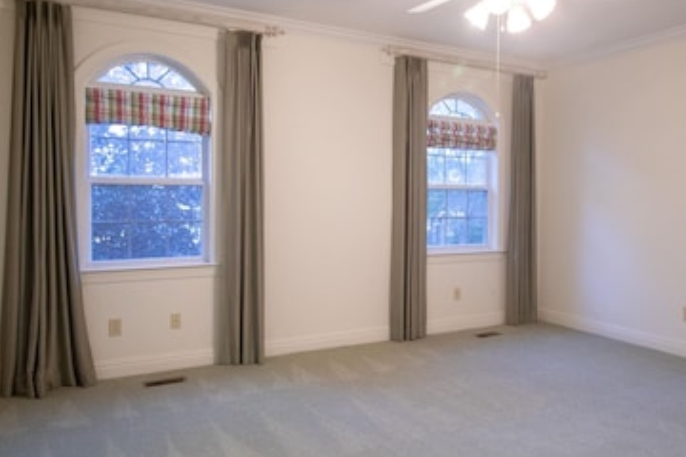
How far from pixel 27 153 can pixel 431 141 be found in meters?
3.10

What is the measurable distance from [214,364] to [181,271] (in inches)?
28.3

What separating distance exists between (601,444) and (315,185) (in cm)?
269

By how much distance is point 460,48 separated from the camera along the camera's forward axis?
4.90 m

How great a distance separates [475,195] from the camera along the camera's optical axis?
5.37 metres

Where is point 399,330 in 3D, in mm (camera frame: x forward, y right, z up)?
(4729, 487, -858)

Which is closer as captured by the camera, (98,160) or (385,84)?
(98,160)

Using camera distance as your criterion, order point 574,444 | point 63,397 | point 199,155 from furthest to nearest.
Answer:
1. point 199,155
2. point 63,397
3. point 574,444

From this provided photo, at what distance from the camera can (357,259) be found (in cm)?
466

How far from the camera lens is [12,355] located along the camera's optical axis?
3537 mm

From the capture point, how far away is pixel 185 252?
13.9ft

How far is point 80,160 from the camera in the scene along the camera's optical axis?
378 centimetres

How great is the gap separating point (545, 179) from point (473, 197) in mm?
772

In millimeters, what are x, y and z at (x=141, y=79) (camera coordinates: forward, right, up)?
(4012, -1403, 1058)

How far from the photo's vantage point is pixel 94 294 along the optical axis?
3839mm

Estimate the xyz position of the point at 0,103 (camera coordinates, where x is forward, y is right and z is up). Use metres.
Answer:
(3.58, -2.10, 0.78)

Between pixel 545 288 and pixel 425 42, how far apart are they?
2.67m

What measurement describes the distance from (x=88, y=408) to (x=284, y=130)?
2.28 metres

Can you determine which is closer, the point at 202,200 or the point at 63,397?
the point at 63,397

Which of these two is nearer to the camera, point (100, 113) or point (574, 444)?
point (574, 444)

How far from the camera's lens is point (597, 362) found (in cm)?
413

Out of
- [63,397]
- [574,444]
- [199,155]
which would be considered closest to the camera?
[574,444]

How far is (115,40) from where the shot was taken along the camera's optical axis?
381cm
